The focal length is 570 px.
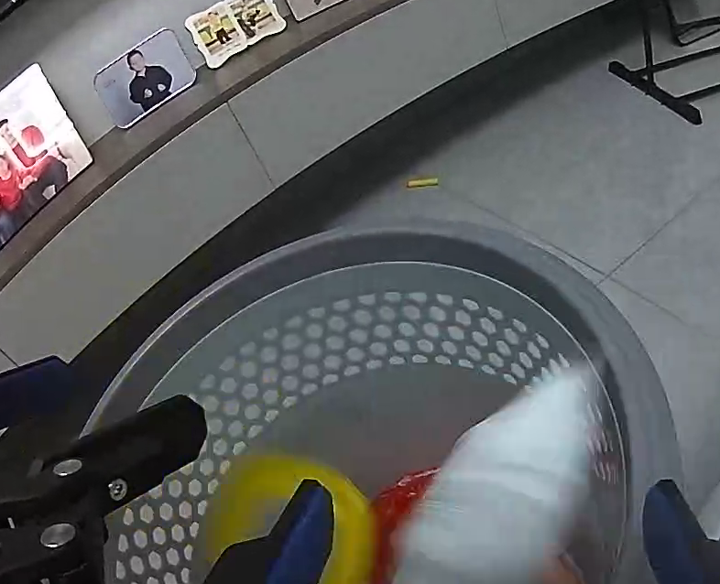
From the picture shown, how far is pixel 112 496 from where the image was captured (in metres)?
0.115

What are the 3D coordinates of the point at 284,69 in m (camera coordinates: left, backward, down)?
(0.134, -0.857, -0.357)

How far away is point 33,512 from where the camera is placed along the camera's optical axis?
9.4 centimetres

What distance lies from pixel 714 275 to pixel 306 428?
0.668m

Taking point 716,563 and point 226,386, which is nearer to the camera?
point 716,563

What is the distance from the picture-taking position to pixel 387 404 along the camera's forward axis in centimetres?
33.6

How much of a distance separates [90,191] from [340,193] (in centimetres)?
57.9

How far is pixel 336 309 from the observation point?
303 mm

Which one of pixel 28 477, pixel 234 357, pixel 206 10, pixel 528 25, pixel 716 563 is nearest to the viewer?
pixel 716 563

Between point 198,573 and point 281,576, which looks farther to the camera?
point 198,573

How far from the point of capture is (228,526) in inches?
11.70

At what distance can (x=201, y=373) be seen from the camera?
29.9 centimetres

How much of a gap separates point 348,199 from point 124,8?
2.079 ft

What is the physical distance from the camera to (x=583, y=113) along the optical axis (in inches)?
44.19

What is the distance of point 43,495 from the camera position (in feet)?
0.317

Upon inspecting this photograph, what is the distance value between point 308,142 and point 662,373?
0.669 m

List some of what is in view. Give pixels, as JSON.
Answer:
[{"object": "pale blue wipes packet", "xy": [495, 516]}]

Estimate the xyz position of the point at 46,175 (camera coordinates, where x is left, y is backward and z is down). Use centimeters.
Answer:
(56.8, -88.0, -21.8)
